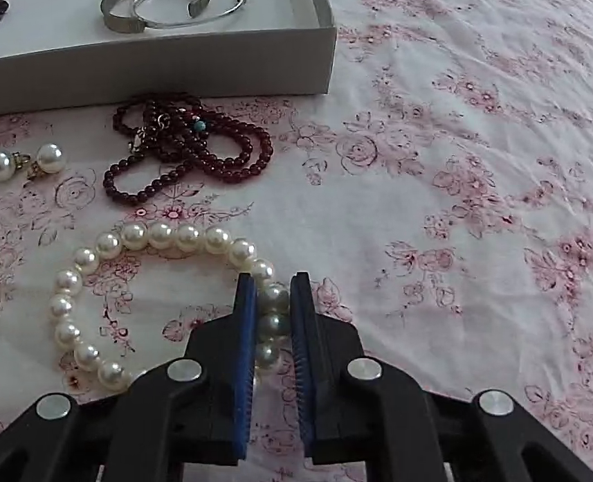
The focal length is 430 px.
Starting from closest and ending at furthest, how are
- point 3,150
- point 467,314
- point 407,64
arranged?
point 467,314
point 3,150
point 407,64

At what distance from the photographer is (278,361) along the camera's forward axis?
0.397 feet

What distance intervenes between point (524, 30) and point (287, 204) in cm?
22.6

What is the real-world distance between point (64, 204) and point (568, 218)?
0.20 meters

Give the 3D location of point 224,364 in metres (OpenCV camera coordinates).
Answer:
(-0.015, 0.027, 0.088)

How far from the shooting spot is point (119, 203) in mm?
146

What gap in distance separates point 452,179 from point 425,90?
5.5 centimetres

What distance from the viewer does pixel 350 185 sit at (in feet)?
0.52

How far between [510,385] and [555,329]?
29 millimetres

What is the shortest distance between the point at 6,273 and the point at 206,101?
110mm

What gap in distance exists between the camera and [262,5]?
0.22 metres

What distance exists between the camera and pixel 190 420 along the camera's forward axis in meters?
0.07

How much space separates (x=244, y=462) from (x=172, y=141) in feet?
0.39

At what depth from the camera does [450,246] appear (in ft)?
0.48

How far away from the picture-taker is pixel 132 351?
119 mm

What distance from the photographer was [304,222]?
14.7cm

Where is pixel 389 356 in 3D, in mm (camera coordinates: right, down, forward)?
(28, 35, 124)

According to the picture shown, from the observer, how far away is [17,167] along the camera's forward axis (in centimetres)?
15.1

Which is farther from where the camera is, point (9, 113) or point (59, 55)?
point (9, 113)

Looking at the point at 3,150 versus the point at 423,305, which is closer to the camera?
the point at 423,305

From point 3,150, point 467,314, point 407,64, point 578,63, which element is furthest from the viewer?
point 578,63

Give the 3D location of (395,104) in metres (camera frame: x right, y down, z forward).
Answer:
(0.045, -0.060, 0.183)

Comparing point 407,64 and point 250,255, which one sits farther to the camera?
point 407,64
